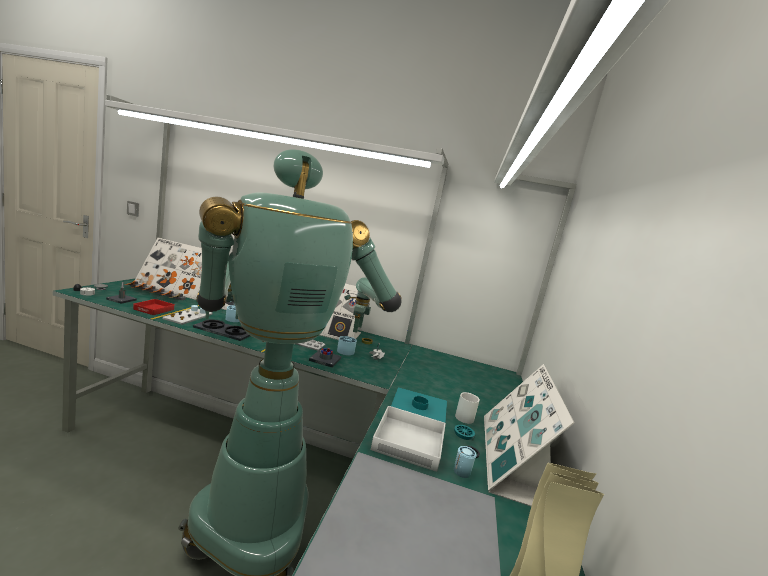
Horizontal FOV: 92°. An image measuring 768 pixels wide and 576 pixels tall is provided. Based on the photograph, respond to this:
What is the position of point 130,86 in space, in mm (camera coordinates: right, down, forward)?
(-1521, -1209, 2245)

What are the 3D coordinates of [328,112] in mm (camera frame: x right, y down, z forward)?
(-296, -936, 1995)

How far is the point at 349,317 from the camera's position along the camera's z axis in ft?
6.43

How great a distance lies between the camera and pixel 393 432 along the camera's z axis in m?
1.20

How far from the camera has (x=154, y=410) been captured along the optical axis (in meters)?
2.35

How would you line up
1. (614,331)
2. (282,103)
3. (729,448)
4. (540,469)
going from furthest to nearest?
(282,103) > (540,469) > (614,331) > (729,448)

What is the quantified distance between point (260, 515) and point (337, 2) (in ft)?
7.65

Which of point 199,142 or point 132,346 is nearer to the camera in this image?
point 199,142

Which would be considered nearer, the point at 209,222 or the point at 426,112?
the point at 209,222

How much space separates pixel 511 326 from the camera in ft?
6.39

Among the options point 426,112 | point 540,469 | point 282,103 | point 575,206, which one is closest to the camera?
point 540,469

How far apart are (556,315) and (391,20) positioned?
1.62 meters

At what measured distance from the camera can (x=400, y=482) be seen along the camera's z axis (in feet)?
3.25

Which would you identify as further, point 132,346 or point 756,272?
point 132,346

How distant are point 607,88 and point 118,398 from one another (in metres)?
3.20

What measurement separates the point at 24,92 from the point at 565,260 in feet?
11.27

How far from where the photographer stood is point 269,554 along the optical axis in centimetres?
130.6

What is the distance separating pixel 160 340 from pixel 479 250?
2125 mm

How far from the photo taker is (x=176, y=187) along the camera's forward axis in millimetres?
2279

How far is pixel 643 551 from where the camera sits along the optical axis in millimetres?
657

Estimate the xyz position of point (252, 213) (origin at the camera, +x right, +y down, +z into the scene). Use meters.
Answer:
(-0.392, -0.222, 1.117)

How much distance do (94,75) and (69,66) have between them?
19.7 centimetres

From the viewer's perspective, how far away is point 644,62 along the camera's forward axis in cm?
124.0
